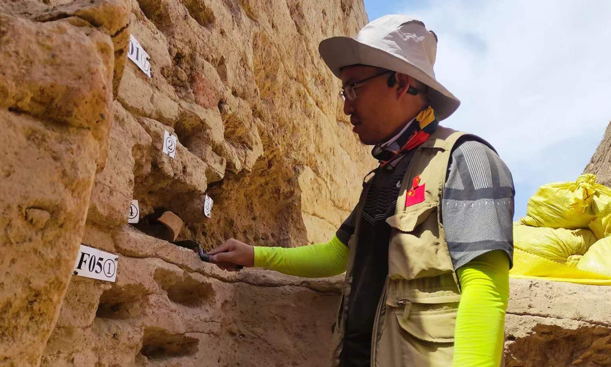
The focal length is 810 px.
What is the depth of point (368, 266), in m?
1.822
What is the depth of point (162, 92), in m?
1.962
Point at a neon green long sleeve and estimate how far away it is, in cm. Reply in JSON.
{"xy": [305, 259], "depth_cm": 206.7}
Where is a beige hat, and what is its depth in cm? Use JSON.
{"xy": [393, 55], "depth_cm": 180.8}
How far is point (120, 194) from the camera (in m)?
1.743
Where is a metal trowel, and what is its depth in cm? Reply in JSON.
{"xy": [198, 251], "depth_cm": 205.2}
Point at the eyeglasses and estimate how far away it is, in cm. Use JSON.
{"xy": [351, 87], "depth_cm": 190.1}
